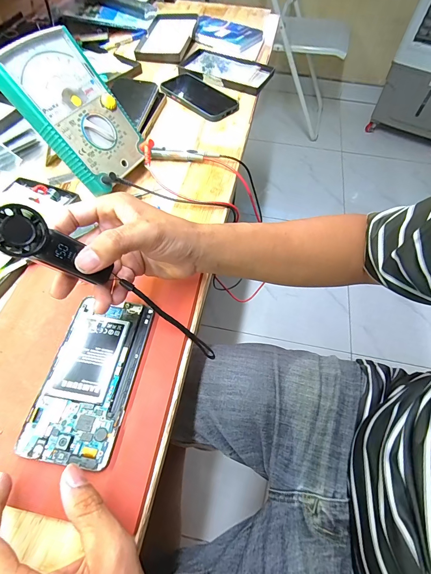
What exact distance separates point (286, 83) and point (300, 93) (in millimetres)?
413

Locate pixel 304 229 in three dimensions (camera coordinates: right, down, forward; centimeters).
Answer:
(9.8, -6.3, 32.4)

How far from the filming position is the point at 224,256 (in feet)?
0.95

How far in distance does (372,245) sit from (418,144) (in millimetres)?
1932

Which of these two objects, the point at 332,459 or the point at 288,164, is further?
the point at 288,164

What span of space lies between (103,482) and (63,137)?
362 mm

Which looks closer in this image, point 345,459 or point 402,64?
point 345,459

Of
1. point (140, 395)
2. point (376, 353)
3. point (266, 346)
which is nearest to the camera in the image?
point (140, 395)

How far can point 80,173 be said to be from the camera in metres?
0.37

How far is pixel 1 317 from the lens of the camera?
0.30 meters

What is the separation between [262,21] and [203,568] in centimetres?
123.4

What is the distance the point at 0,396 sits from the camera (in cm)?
26.2

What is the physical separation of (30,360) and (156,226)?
0.595 feet

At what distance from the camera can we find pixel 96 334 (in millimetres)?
284

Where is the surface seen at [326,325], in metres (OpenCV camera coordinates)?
(0.407, 0.142, 1.074)

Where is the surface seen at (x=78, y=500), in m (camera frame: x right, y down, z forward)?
(-0.090, 0.140, 0.193)

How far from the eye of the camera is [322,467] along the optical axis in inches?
13.78

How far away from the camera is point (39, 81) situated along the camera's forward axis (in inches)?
13.12

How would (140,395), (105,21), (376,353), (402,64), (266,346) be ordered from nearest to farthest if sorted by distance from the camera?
(140,395), (266,346), (105,21), (376,353), (402,64)

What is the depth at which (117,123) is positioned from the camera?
39.2 cm

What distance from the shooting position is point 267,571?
33.6 cm

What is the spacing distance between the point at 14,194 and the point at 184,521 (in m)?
0.91

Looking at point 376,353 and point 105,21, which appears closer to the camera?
point 105,21
